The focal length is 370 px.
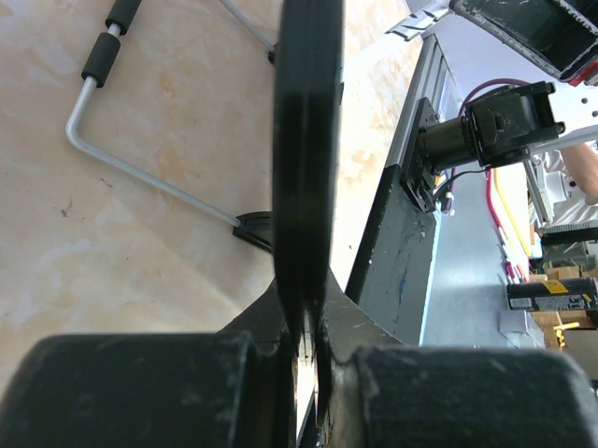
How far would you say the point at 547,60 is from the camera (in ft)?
0.618

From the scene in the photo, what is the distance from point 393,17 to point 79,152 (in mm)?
512

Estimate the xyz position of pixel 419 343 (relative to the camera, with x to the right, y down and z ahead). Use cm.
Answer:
(12.6, 13.0, 39.7)

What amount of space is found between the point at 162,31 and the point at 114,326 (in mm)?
168

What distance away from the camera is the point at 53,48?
0.547 feet

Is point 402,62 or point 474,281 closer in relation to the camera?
point 402,62

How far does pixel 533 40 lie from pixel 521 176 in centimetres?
105.5

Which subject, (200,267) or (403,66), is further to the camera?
(403,66)

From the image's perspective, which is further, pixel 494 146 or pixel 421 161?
pixel 421 161

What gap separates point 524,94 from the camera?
39.4 centimetres

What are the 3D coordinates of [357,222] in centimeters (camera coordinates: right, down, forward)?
(5.1, -0.2, 35.1)

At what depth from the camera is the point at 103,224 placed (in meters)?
0.170

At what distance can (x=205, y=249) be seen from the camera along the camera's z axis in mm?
211

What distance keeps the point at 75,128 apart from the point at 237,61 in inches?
5.19

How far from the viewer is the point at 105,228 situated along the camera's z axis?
0.559 ft

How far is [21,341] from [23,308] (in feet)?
0.040

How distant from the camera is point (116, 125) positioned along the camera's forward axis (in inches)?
7.21

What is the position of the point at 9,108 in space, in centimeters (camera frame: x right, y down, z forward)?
(-12.2, -4.8, 14.9)

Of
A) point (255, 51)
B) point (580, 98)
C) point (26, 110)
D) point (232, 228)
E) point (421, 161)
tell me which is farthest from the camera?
point (421, 161)

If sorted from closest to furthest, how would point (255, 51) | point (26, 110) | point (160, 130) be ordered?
point (26, 110), point (160, 130), point (255, 51)

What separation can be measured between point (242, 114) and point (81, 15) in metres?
0.104

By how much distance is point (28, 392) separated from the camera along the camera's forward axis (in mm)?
37

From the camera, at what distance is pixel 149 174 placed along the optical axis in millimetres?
192
